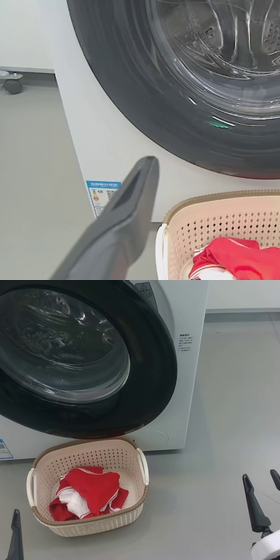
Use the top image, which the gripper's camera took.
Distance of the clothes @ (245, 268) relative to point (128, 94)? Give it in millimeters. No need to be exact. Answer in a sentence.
The segment joining point (128, 94) and the clothes @ (245, 268) has a length of 313 millimeters.
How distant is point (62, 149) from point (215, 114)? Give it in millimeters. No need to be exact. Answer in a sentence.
The real-world distance between point (215, 114) and point (62, 149) is approximately 610 millimeters.
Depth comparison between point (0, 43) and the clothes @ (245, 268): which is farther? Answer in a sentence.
Out of point (0, 43) and the clothes @ (245, 268), the one further from the camera is point (0, 43).
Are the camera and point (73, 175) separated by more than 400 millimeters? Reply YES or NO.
YES
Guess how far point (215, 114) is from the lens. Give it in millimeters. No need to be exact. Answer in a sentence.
The camera is separated from point (215, 114) by 467 millimeters.
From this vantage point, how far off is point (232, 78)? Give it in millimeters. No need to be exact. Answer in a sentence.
Along the camera's viewing axis, point (232, 78) is 483 millimeters out.
